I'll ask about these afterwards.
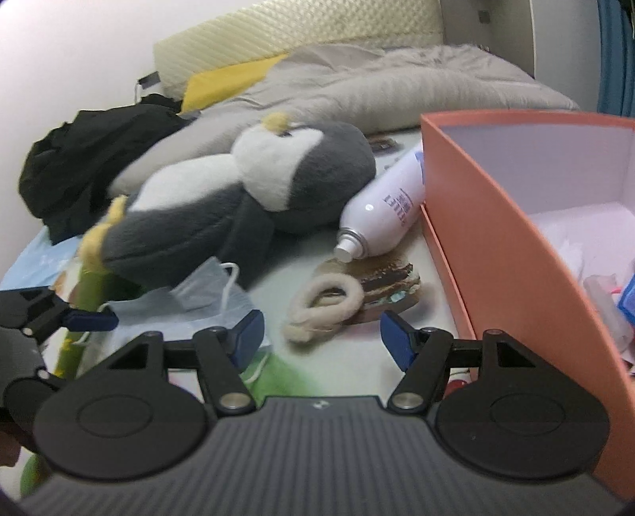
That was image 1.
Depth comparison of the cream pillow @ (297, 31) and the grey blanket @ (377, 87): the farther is the cream pillow.
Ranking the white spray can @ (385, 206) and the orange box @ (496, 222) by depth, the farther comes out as the white spray can.
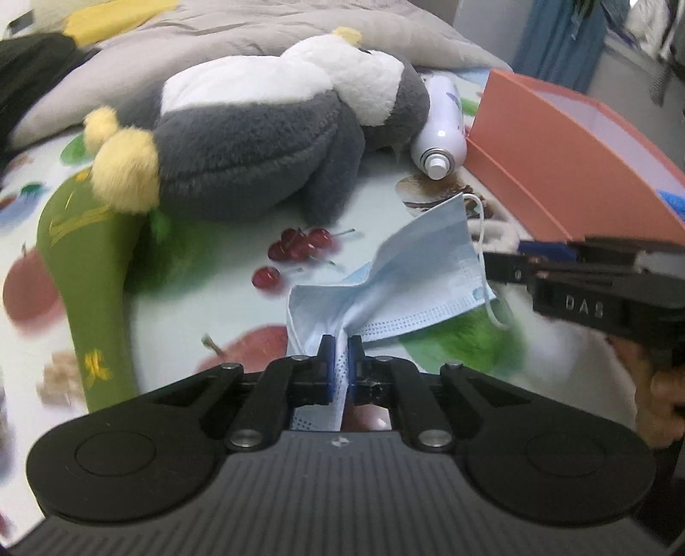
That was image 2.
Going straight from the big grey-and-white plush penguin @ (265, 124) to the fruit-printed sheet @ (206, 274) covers 4.2in.
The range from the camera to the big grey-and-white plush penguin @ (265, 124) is 6.7in.
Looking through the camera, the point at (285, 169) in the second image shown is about 7.2in away.
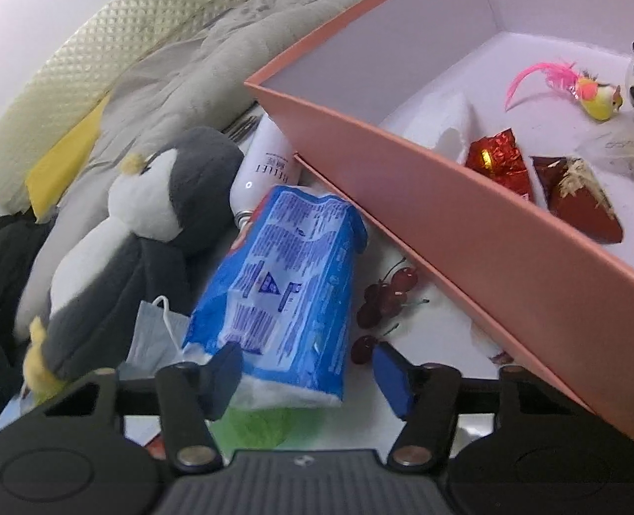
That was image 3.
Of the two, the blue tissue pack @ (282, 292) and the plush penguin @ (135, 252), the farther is the plush penguin.
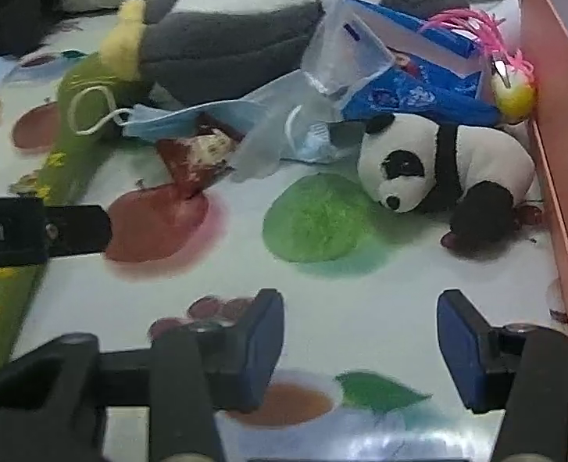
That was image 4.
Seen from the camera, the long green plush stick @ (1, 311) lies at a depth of 13.0in.
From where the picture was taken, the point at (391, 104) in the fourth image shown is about 13.6in away.
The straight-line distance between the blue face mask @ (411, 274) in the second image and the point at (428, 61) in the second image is 23.2in.
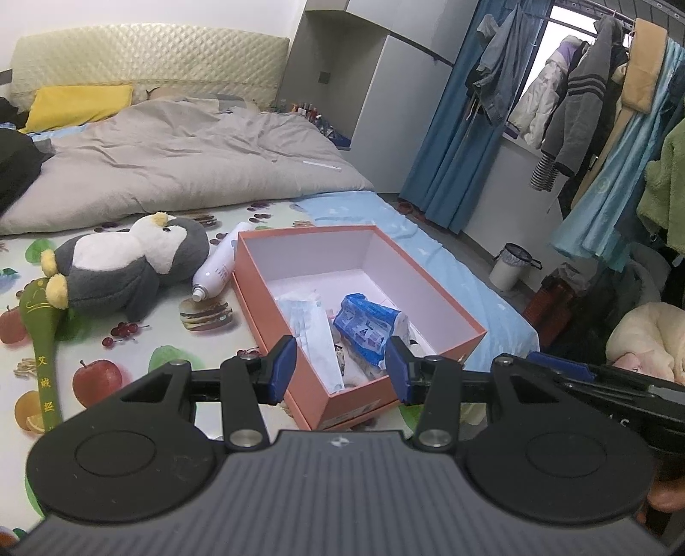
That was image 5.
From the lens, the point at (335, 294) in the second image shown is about 6.6in away.
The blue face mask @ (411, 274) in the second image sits 6.9in from the camera.
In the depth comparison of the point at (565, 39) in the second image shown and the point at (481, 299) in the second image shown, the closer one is the point at (481, 299) in the second image shown.
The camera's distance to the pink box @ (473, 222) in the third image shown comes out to 4.3in.
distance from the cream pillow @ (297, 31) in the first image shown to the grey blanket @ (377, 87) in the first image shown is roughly 54.1in
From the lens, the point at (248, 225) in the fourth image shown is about 15.4in away.
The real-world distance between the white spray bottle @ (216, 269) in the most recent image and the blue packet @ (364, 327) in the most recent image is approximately 11.0in.
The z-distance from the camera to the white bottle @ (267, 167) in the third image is 12.8in.
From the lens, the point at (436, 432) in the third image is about 2.5in away.
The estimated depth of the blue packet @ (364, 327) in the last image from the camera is 19.8in.
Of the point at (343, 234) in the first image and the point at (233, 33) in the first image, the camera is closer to the point at (343, 234) in the first image.
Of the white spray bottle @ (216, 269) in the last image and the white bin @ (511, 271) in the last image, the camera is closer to the white spray bottle.
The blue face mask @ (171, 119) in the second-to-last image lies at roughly 17.0in from the camera.
